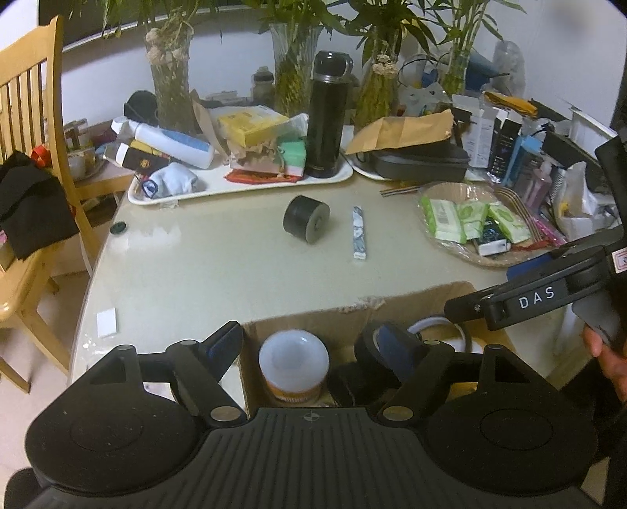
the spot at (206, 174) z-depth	51.8 centimetres
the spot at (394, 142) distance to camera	46.7 centimetres
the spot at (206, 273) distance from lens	35.1 centimetres
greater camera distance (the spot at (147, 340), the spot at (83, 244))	the spot at (83, 244)
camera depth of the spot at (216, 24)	72.7 centimetres
